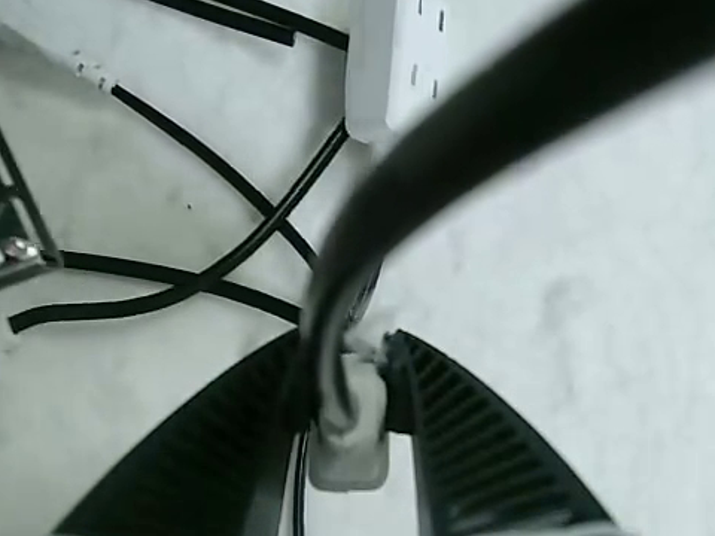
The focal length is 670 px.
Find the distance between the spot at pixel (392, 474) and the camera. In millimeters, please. 210 millimeters.
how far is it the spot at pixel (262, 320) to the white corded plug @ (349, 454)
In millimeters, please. 96 millimeters.
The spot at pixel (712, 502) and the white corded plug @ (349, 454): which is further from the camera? The spot at pixel (712, 502).
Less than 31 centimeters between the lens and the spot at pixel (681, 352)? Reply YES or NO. YES.
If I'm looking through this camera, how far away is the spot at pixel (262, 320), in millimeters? 215 millimeters.
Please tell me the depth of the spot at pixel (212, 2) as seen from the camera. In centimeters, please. 22.3 centimeters.
